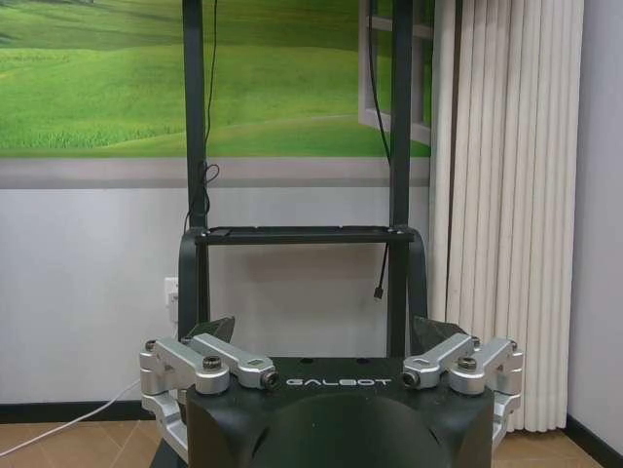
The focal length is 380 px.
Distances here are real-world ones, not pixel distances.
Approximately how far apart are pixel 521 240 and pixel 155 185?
99.6 centimetres

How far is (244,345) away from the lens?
3.700 feet

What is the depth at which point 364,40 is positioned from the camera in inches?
41.03

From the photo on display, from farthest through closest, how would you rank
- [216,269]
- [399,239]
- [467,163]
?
[216,269], [467,163], [399,239]

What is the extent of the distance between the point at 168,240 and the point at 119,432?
0.558m

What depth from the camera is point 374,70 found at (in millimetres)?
1049

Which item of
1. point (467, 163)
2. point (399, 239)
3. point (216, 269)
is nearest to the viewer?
point (399, 239)

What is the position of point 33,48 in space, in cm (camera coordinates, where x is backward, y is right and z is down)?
(-99.7, -72.5, -49.9)

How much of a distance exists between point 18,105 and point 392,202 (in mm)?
1032

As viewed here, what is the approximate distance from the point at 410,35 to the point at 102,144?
0.858 m

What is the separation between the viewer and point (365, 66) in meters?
1.051

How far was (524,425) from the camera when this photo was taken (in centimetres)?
103.8

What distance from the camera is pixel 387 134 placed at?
1.072m

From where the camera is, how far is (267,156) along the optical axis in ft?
3.495

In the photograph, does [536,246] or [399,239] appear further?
[536,246]

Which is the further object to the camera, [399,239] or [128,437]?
[128,437]

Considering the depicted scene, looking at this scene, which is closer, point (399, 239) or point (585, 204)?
point (399, 239)

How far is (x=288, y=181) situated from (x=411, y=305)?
472mm

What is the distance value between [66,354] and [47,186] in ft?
1.583

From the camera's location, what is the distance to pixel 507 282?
100.6 centimetres

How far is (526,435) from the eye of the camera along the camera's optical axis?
106.3 cm

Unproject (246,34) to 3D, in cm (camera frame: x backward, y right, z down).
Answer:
(-102.3, -16.6, -54.7)

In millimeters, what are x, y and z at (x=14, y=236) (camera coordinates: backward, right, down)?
(-1051, -819, -3)
